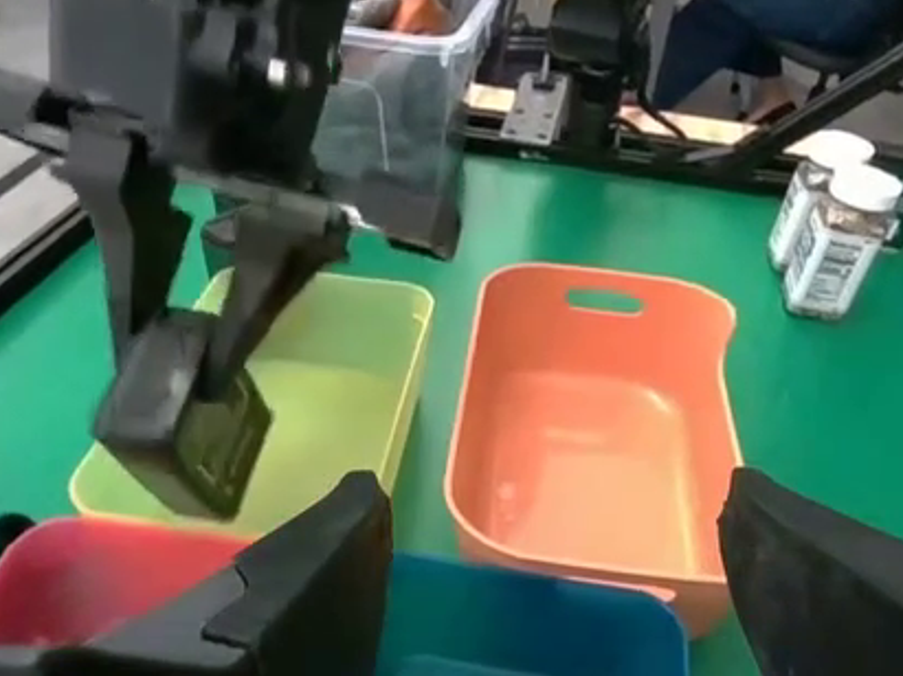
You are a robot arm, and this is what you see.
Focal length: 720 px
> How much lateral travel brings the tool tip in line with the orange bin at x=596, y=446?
5.3cm to the right
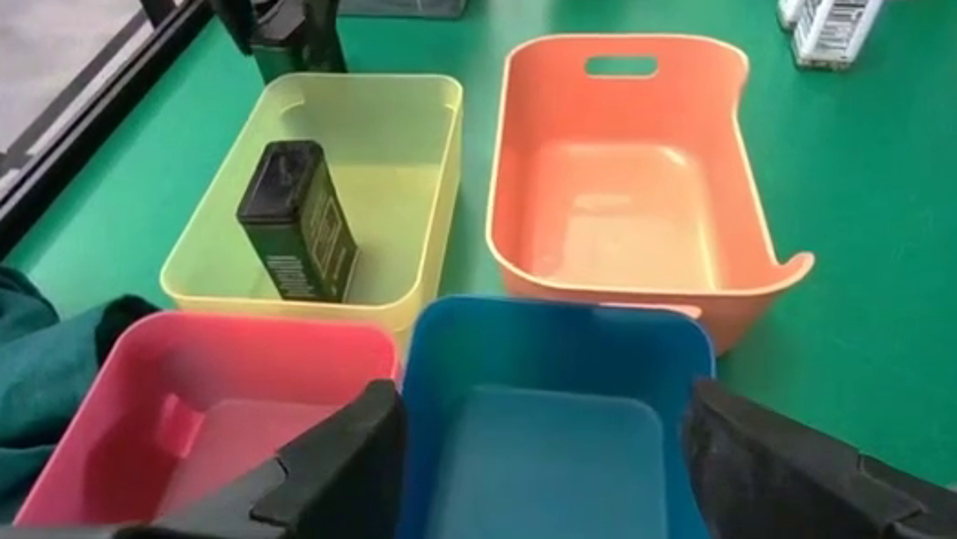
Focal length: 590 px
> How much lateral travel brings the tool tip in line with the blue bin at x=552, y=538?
1.8cm to the right
